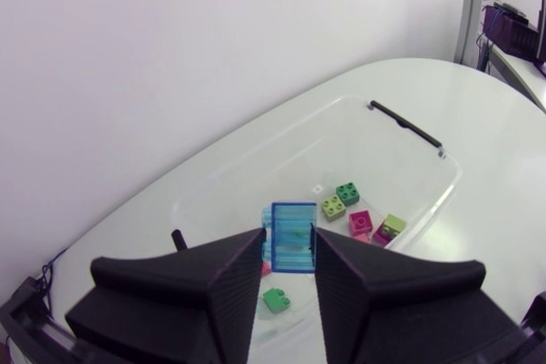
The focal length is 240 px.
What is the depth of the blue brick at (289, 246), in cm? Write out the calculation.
True size ~ 3.3 cm
Edges: (289, 202), (289, 271)
Size in the image = 271 - 202 = 69 px
Depth = focal length * true size / size in the image = 240 * 3.3 / 69 = 11.5 cm
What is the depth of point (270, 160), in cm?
28.6
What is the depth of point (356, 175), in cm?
39.9
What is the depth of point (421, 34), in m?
0.792
